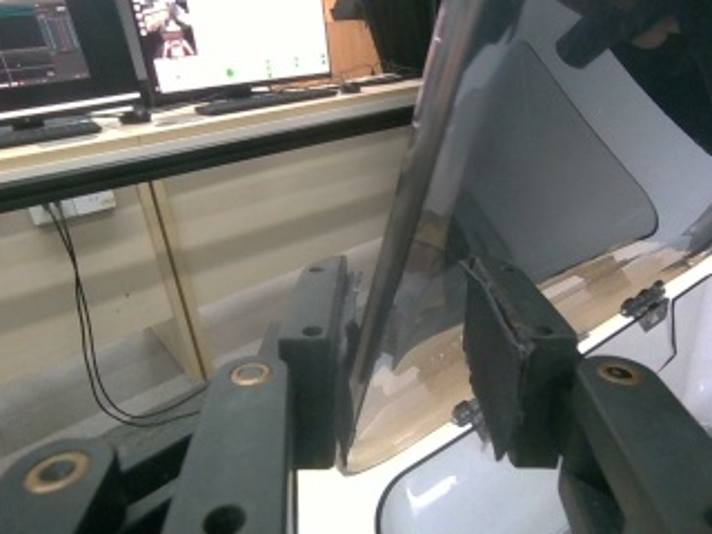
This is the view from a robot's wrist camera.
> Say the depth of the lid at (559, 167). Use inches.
4.9 in or so.
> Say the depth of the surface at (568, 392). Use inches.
2.9 in or so.
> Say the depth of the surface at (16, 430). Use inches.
52.2 in or so.
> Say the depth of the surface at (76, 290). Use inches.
44.6 in or so.
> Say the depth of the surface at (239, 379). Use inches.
2.8 in or so.
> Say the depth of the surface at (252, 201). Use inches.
53.8 in or so.
